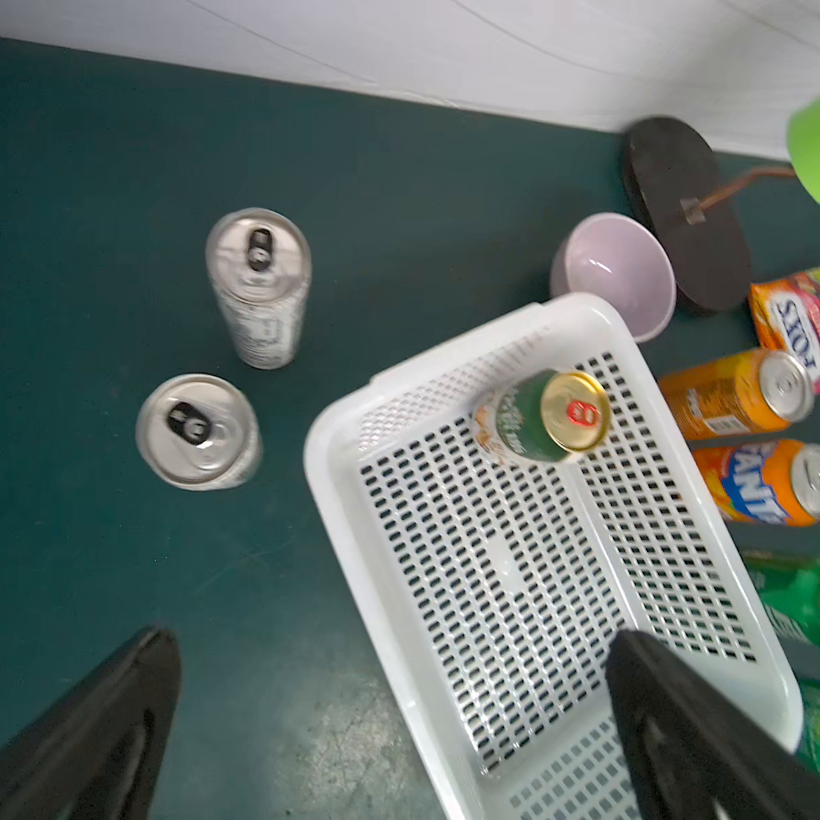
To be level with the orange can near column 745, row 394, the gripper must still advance 27 cm.
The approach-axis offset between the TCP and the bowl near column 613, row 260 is 38 cm.
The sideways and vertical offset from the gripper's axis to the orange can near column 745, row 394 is 28 cm to the right and 8 cm down.
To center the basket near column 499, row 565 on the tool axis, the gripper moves 9 cm to the right and 22 cm down.
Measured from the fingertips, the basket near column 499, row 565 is 33 cm away.
